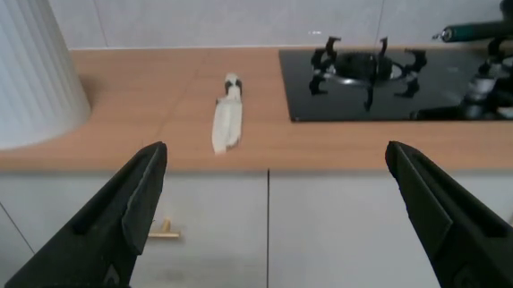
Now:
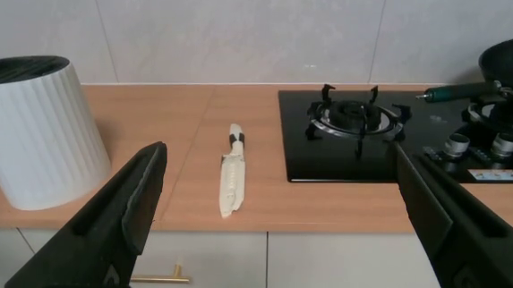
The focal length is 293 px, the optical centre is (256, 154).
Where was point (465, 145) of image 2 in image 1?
[492, 83]
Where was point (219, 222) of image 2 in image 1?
[212, 158]
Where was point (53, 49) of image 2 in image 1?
hidden
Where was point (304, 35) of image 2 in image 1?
out of view
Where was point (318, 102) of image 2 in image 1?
[321, 52]
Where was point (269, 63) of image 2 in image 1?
[268, 29]
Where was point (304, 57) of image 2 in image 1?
[306, 20]
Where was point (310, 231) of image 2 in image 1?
[317, 174]
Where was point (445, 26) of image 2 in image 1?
out of view
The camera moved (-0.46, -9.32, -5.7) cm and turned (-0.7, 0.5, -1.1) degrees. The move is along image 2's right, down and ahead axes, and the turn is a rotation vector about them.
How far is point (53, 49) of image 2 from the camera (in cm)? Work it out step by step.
Same point in image 1: hidden, so can't triangulate
Depth by eye ≈ 87.7 cm
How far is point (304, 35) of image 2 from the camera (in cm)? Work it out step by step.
Same point in image 1: out of view, so can't triangulate
Depth by eye ≈ 83.8 cm
